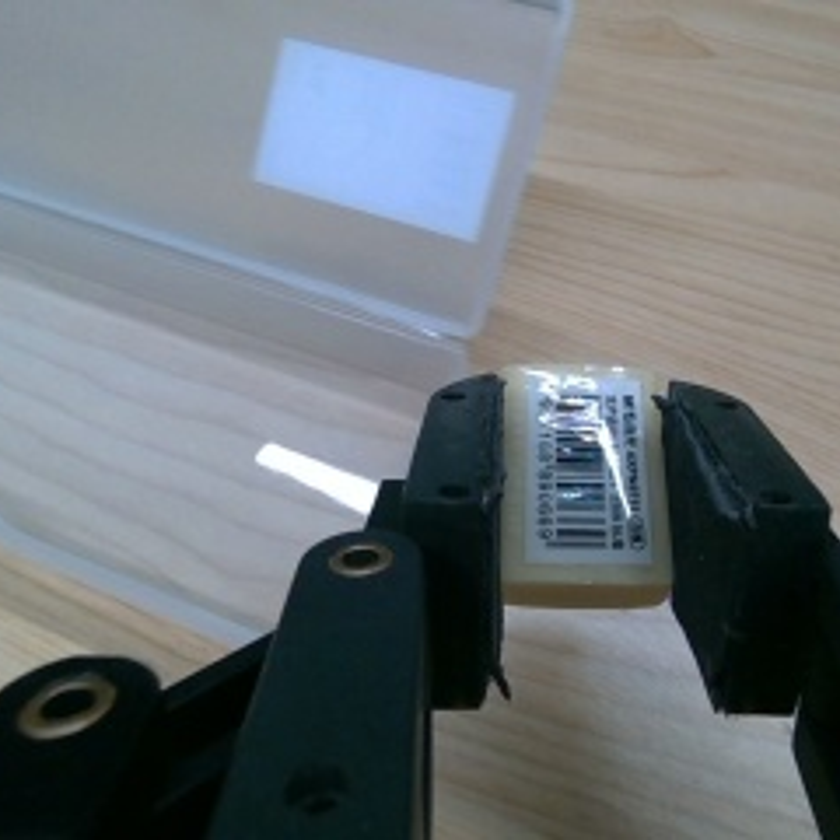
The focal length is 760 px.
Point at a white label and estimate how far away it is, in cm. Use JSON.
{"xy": [383, 134], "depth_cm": 16.2}
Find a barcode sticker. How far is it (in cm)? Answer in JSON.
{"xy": [586, 484], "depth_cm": 9.7}
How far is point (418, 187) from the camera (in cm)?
16.2
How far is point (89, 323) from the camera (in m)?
0.187
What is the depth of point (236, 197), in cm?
17.5
